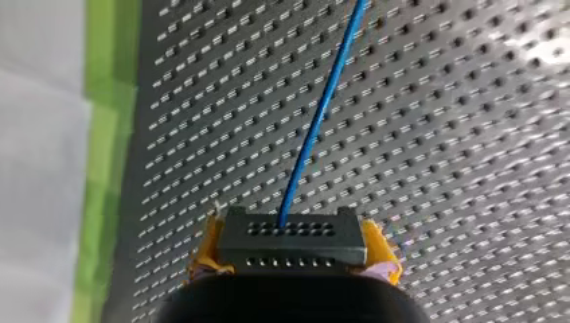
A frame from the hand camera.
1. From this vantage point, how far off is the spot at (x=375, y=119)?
Maybe 0.337 m.
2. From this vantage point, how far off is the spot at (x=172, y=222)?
Maybe 0.416 m.
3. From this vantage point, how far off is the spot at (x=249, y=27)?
Maybe 0.327 m.
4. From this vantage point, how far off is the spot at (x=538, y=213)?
Maybe 0.342 m.
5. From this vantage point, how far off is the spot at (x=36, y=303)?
Maybe 0.504 m.
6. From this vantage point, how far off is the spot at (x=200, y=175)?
Maybe 0.389 m.
